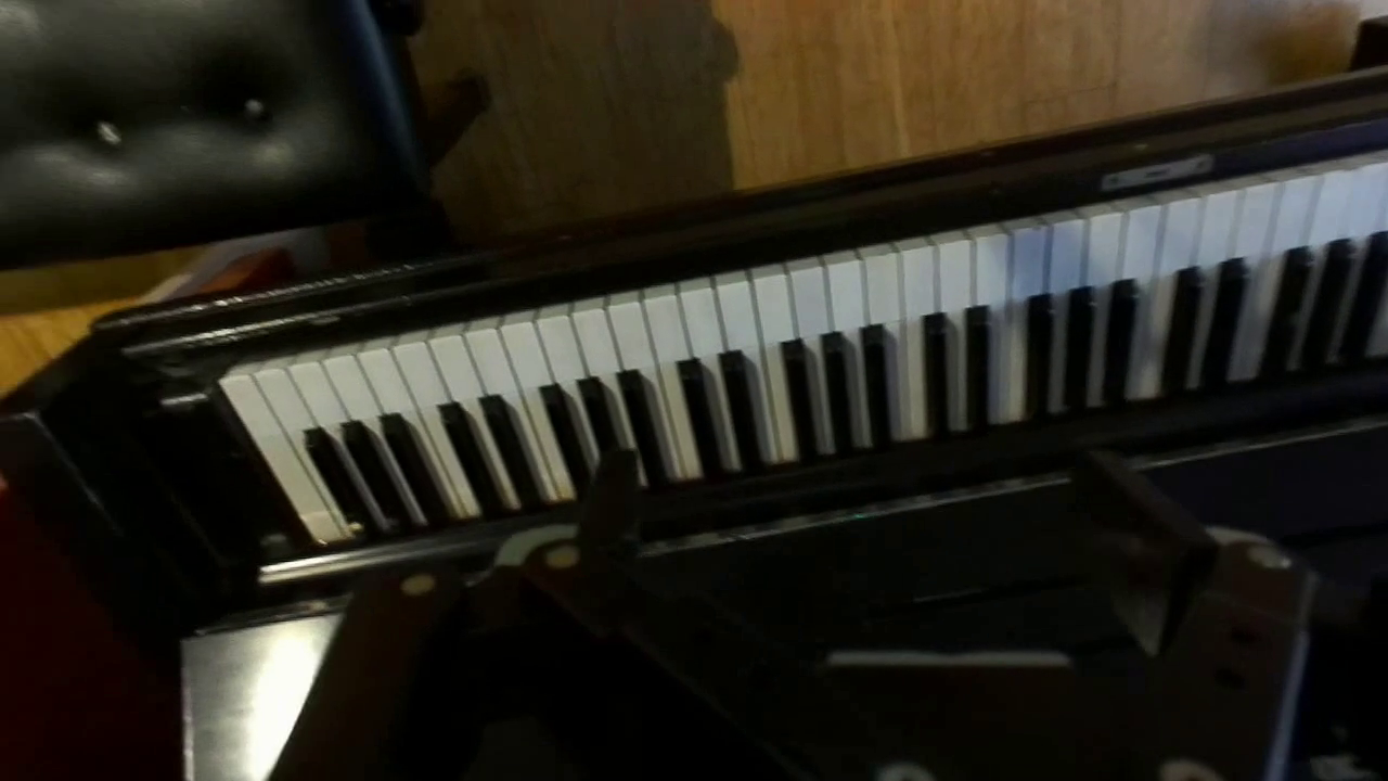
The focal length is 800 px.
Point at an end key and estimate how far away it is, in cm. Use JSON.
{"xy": [277, 444], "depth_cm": 54.4}
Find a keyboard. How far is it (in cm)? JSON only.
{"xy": [817, 327], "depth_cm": 52.1}
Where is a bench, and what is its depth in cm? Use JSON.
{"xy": [184, 118], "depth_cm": 69.4}
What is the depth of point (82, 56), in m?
0.666
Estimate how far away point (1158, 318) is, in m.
0.536
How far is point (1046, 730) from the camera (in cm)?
8.4
